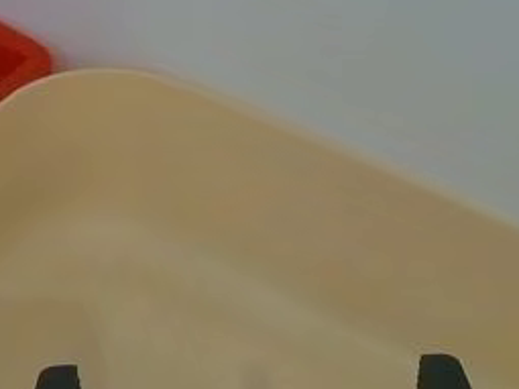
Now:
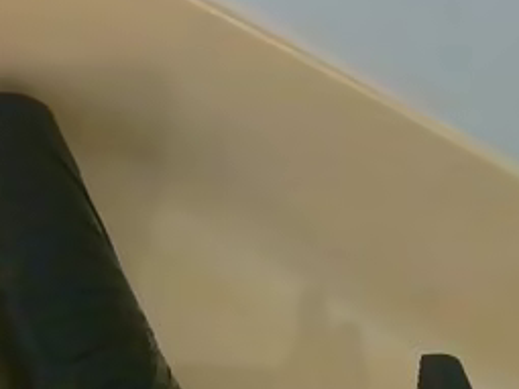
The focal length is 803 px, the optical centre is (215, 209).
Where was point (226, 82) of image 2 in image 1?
[236, 149]
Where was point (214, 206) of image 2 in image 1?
[230, 254]
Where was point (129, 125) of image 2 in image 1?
[161, 195]
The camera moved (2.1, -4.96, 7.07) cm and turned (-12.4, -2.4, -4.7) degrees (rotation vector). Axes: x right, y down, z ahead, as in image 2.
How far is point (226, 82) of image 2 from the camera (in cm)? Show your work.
Same point in image 1: (236, 149)
Lens distortion: small
With the camera's turn undone = (236, 149) rotated by (12.4, 2.4, 4.7) degrees = (284, -28)
Disparity in y = -28 - 82 = -110 px
Pixels from centre = -28 - 209 = -237 px
Depth = (focal length · move down - pixels from centre · move ahead) / disparity = (803 · (-4.96) - (-237) · 7.07) / (-110) = (-3982.88 - (-1675.59)) / (-110) = -2307.29 / (-110) = 21.0 cm
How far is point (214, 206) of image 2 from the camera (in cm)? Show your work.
Same point in image 1: (230, 254)
Lens distortion: small
With the camera's turn undone = (230, 254) rotated by (12.4, 2.4, 4.7) degrees = (268, 82)
Disparity in y = 82 - 206 = -124 px
Pixels from centre = 82 - 209 = -127 px
Depth = (focal length · move down - pixels from centre · move ahead) / disparity = (803 · (-4.96) - (-127) · 7.07) / (-124) = (-3982.88 - (-897.89)) / (-124) = -3084.99 / (-124) = 24.9 cm
